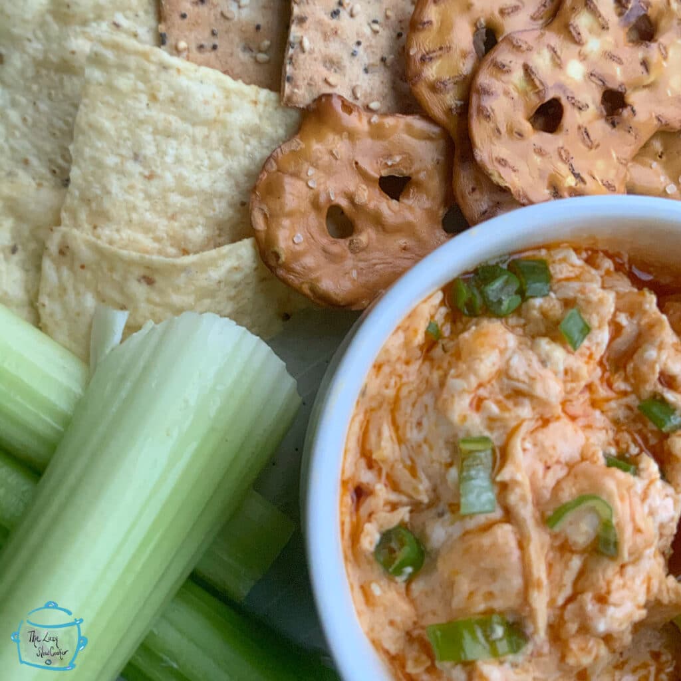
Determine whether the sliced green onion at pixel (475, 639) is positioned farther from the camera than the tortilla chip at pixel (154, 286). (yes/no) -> No
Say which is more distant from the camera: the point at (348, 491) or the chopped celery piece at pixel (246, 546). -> chopped celery piece at pixel (246, 546)
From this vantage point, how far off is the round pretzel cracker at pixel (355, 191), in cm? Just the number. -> 23.1
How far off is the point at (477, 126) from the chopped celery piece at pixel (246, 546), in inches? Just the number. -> 4.0
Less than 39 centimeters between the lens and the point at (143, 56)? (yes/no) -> Yes
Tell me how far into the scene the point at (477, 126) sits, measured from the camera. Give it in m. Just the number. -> 0.221
